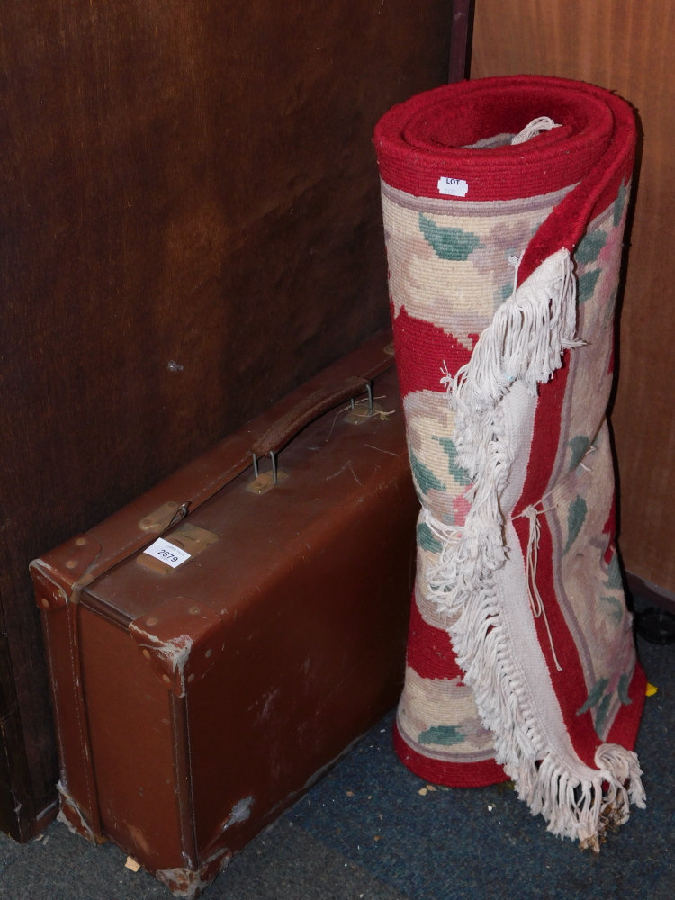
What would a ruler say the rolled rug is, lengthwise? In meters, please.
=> 0.75
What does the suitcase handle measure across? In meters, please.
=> 0.02
